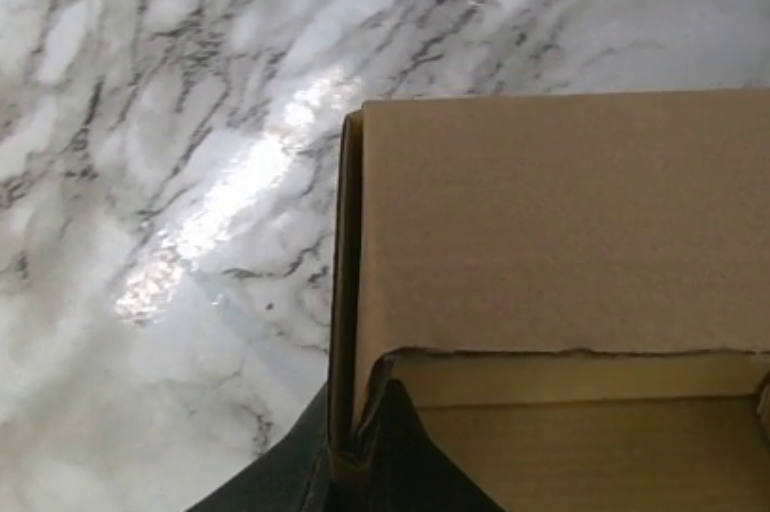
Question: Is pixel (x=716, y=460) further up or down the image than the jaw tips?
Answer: Pixel (x=716, y=460) is further down in the image.

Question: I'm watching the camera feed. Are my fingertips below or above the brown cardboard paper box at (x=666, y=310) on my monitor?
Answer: The fingertips appear below the brown cardboard paper box at (x=666, y=310) in the photo.

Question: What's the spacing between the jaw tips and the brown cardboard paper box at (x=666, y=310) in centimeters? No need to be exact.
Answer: Distance is 7 cm.

